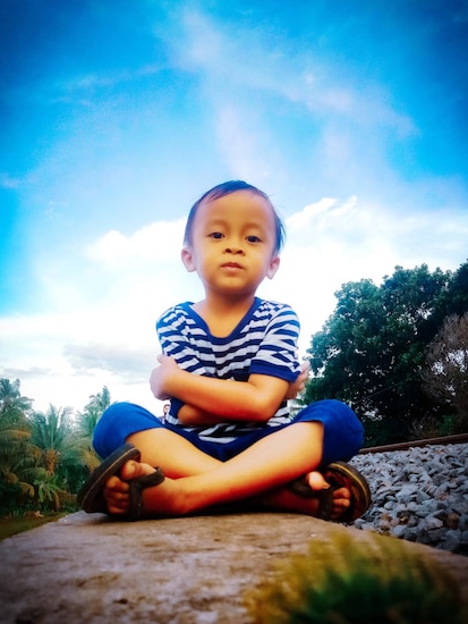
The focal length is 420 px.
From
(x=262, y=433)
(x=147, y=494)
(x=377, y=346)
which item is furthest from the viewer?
(x=377, y=346)

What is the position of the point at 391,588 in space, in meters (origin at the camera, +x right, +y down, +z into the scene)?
(0.18, 0.32, 0.49)

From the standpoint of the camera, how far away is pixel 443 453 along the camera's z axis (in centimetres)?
511

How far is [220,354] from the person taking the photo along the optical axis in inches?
90.9

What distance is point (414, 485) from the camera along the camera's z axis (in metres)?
3.91

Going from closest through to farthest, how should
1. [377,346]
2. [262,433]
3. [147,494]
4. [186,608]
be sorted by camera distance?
[186,608]
[147,494]
[262,433]
[377,346]

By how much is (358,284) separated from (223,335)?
1924cm

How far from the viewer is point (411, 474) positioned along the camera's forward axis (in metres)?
4.35

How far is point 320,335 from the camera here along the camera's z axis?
2001 centimetres

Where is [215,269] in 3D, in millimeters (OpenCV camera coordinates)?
(-98, -229, 2283)

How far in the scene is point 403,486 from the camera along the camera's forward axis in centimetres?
389

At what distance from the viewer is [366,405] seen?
18.8 meters

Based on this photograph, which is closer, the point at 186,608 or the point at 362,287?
the point at 186,608

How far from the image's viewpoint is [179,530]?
1427 mm

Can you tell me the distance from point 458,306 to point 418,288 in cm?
206

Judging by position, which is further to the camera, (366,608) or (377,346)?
(377,346)

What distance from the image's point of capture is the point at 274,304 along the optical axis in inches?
98.2

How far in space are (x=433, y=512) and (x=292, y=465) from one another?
178cm

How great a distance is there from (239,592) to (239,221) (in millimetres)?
1799

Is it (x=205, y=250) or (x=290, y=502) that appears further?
(x=205, y=250)

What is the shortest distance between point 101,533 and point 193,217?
1.72 metres

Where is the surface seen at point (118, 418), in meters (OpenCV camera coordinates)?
(-0.55, 0.50, 2.00)

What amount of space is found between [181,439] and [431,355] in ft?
52.7
